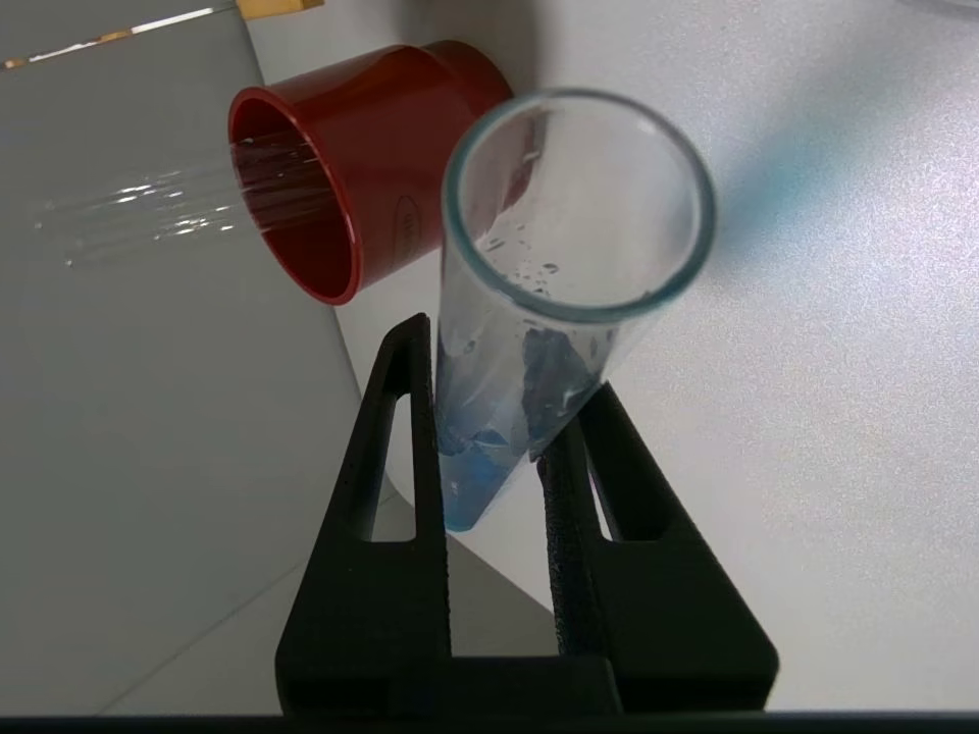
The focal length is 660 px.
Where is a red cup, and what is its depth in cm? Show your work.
Location: (381, 110)
Edge pixels: (352, 58), (411, 261)
Apparent size = sqrt((411 - 352)^2 + (261 - 58)^2) = 211 px
Physical size ≈ 7.4 cm
Depth = focal length * physical size / apparent size = 660 * 7.4 / 211 = 23.1 cm
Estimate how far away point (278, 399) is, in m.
0.494
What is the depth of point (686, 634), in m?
0.070
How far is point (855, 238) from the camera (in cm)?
18.2
